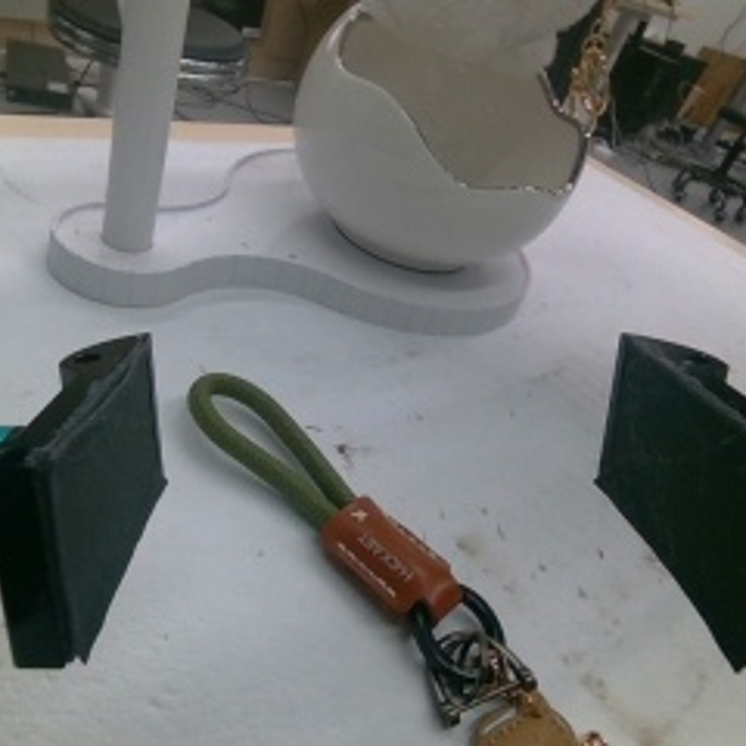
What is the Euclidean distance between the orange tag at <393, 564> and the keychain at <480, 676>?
3 centimetres

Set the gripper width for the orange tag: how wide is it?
2 centimetres

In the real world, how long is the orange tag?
4 centimetres

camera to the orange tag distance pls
18 centimetres

